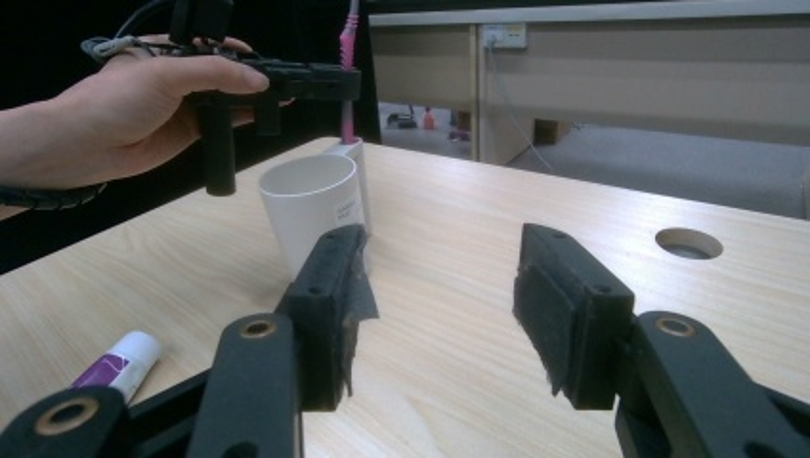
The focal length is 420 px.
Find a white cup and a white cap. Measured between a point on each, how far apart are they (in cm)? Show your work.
White cup: at (316, 214), depth: about 29.5 cm
White cap: at (136, 348), depth: about 27.7 cm
Gap across the image: about 14.8 cm
Depth gap = 29.5 - 27.7 = 1.8 cm
Straight-line distance = sqrt(gap across the image^2 + depth gap^2) = sqrt(14.8^2 + 1.8^2) = 14.9 cm
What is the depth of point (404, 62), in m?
1.821
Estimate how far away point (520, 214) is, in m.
0.422
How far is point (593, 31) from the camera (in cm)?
136.7
